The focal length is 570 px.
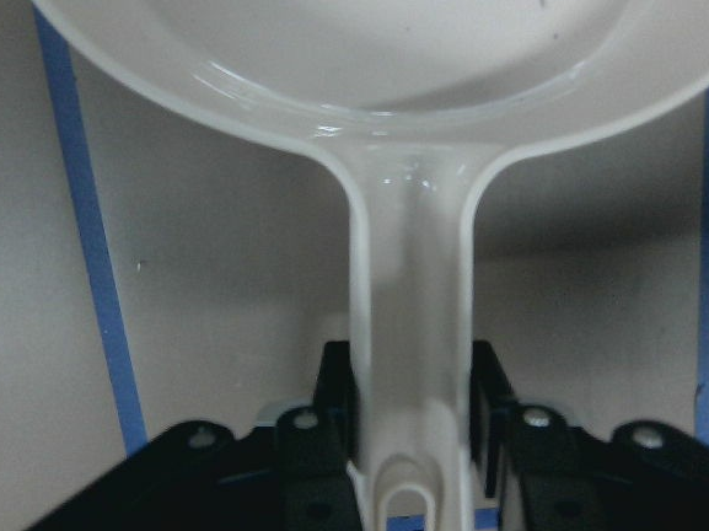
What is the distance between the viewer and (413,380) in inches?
5.70

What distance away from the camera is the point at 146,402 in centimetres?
22.5

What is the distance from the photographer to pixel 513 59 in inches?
6.94

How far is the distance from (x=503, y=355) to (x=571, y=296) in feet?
0.12

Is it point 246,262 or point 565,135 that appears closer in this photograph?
point 565,135

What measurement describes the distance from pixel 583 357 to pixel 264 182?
141mm

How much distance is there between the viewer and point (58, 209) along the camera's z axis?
214 mm

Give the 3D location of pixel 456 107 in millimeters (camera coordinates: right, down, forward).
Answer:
(32, -50, 179)

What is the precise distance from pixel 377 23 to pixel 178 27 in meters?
0.06

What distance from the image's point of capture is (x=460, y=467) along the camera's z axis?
14.1cm

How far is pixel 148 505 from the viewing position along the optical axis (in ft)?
0.29

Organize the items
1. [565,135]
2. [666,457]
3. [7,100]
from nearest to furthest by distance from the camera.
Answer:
1. [666,457]
2. [565,135]
3. [7,100]

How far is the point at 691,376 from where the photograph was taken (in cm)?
22.5

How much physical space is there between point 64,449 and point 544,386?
192 mm

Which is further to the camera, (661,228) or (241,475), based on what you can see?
(661,228)

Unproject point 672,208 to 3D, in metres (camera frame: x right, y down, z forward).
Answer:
(0.122, -0.022, 0.216)

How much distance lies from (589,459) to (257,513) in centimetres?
6.3

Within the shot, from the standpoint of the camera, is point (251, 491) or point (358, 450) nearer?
point (251, 491)

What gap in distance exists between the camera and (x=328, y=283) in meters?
0.22

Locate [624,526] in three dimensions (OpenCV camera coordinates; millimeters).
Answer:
(49, 47, 103)

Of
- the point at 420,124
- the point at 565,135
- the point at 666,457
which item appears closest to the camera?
the point at 666,457

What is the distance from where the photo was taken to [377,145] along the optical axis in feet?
0.47

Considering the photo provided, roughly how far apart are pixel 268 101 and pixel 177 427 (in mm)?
106
